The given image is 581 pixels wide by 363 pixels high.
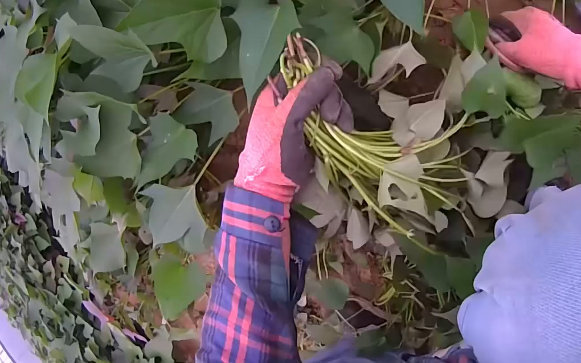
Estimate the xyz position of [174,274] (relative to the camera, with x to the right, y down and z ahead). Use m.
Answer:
(-0.163, 0.122, 0.457)

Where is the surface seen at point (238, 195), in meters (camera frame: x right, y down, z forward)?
(-0.047, 0.012, 0.317)

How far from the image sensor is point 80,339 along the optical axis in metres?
1.07

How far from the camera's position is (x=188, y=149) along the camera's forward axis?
14.85 inches

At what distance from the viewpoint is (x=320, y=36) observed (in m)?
0.33

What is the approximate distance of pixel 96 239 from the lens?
1.728 ft

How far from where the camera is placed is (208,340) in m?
0.29

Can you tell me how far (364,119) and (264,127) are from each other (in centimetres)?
15.9

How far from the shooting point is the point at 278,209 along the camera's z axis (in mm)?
319

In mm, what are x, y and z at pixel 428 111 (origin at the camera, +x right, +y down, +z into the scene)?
(139, -75, 339)

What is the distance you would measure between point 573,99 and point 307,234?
35.9 cm

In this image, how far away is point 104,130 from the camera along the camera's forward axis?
32.2 centimetres

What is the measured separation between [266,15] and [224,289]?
254 millimetres

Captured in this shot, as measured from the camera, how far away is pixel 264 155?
0.30 meters

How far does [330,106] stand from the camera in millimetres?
300
